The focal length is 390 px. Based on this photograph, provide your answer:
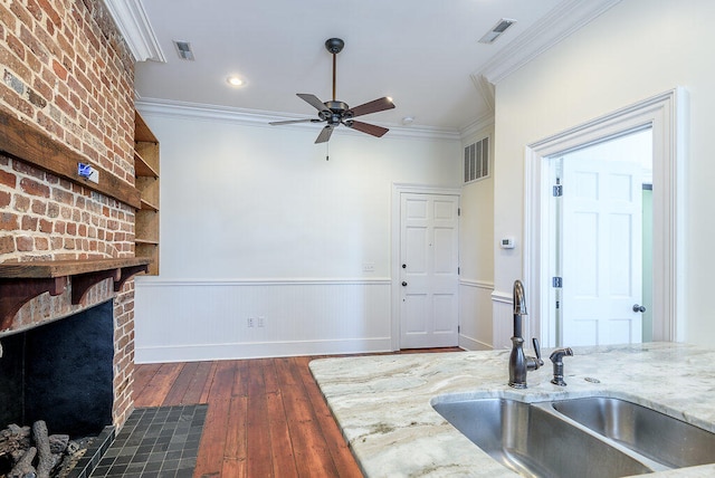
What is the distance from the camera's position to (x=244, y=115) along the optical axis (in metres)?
4.46

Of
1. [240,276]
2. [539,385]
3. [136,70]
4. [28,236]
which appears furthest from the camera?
[240,276]

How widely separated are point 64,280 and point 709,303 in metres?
2.74

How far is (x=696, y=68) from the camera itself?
6.29ft

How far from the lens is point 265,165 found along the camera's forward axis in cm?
456

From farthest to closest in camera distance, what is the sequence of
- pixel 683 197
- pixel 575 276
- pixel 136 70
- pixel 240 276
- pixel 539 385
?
pixel 240 276
pixel 136 70
pixel 575 276
pixel 683 197
pixel 539 385

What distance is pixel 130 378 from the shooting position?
9.43 feet

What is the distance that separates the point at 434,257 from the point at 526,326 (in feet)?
6.91

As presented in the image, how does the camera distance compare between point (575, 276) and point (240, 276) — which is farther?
point (240, 276)

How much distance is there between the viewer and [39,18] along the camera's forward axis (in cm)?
160

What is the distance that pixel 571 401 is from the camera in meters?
1.21

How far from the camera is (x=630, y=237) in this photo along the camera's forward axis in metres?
2.92

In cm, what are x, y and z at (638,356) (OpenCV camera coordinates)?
(114, 48, 160)

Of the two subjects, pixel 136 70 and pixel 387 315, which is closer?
pixel 136 70

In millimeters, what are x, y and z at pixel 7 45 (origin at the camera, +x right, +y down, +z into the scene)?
(-1224, -677, 1373)

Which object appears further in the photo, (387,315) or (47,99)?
(387,315)

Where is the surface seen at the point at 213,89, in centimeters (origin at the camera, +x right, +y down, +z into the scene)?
(-143, -148, 391)

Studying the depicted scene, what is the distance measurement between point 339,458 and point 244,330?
2.38 m

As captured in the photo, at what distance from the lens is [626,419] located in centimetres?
120

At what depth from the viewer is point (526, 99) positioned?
3045 mm

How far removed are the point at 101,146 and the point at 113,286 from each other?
2.76 ft

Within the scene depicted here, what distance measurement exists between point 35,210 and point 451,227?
431 centimetres

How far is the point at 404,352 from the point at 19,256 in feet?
13.4
